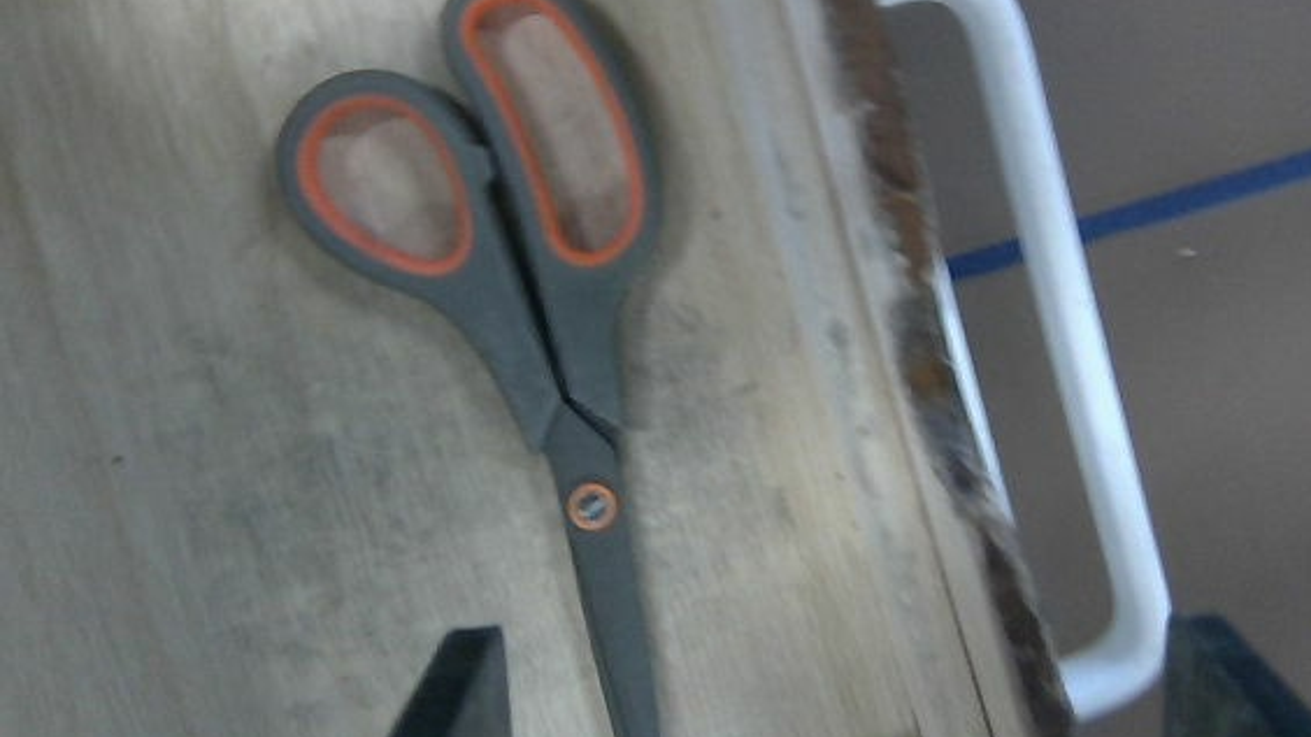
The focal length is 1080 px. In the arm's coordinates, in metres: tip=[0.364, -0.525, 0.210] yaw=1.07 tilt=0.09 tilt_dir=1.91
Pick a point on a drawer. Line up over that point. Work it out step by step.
Drawer: at (270, 480)
Where the gripper would land: (778, 484)
Offset right in the image ≈ -0.114 m
Offset up in the image ≈ 0.007 m
Image right, in the arm's axes = (cos(yaw), sin(yaw)) = (cos(1.07), sin(1.07)) = (0.480, 0.877)
Image up, in the arm's axes = (-sin(yaw), cos(yaw)) = (-0.877, 0.480)
Move = offset right × image right + offset up × image up = -0.114 × (0.480, 0.877) + 0.007 × (-0.877, 0.480) = (-0.061, -0.097) m
New position = tip + move = (0.364, -0.525) + (-0.061, -0.097) = (0.303, -0.622) m
Distance to move = √((-0.061)² + (-0.097)²) = 0.115 m
Lined up already (within 0.02 m)? 0.115 ≥ 0.02, so no
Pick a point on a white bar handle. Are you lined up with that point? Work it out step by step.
White bar handle: at (1119, 666)
Where the gripper would land: (778, 484)
Offset right in the image ≈ 0.069 m
Offset up in the image ≈ -0.035 m
Image right, in the arm's axes = (cos(yaw), sin(yaw)) = (cos(1.07), sin(1.07)) = (0.480, 0.877)
Image up, in the arm's axes = (-sin(yaw), cos(yaw)) = (-0.877, 0.480)
Move = offset right × image right + offset up × image up = 0.069 × (0.480, 0.877) + (-0.035) × (-0.877, 0.480) = (0.064, 0.044) m
New position = tip + move = (0.364, -0.525) + (0.064, 0.044) = (0.428, -0.481) m
Distance to move = √(0.064² + 0.044²) = 0.078 m
Lined up (within 0.02 m)? 0.078 ≥ 0.02, so no
